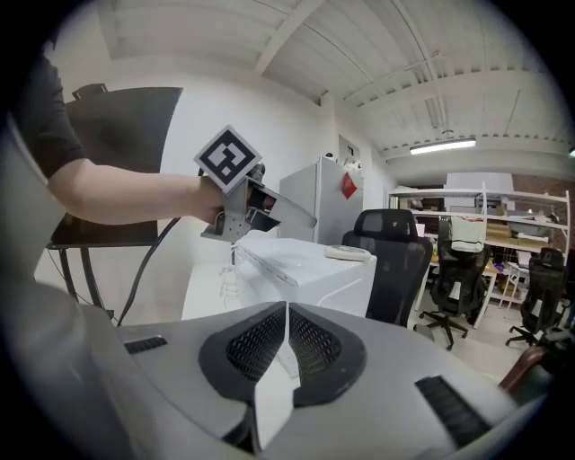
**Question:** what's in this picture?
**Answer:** a wide fisheye view from a gripper shows someone's arm holding a device with a black and white square marker, in a room with office chairs and shelves.

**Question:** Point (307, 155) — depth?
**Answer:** 53.9 in

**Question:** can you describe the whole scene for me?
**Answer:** it's a bright indoor workspace with white walls and a white ceiling, seen through a fisheye lens with gripper fingers at the bottom. on the left, a person's bare forearm reaches in, holding a device with a black and white marker on it. further back there are black office chairs, a tall grey cabinet or fridge with a red diamond on it, and shelves full of stuff.

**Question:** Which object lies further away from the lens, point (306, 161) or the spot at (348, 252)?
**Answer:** Point (306, 161)

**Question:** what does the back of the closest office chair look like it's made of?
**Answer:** it looks like black mesh.

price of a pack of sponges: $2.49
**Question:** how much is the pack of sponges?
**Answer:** the pack of sponges costs $2.49.

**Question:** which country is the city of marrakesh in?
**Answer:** morocco

